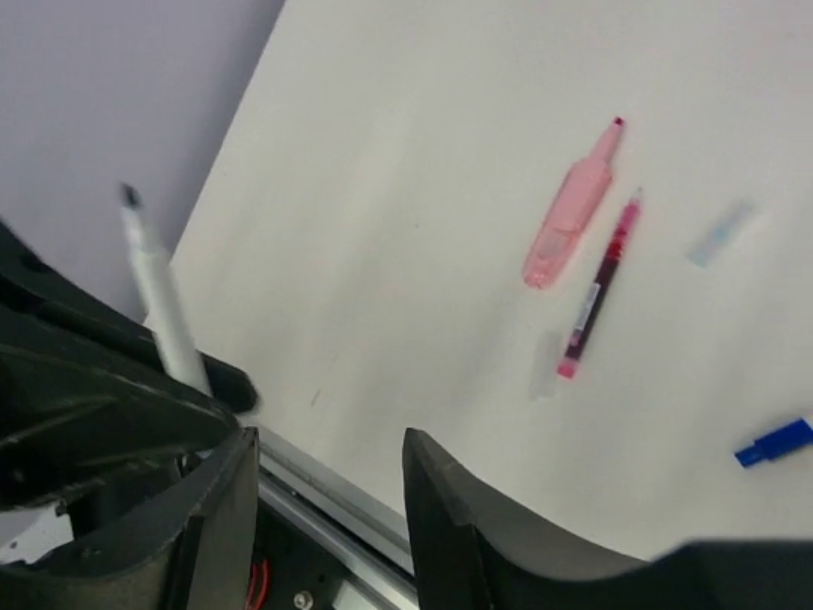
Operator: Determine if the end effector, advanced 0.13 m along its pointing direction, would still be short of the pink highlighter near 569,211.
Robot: yes
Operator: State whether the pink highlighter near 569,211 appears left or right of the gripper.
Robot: right
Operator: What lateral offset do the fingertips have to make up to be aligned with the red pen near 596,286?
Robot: right 0.157 m
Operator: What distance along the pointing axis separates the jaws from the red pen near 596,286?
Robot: 0.181 m
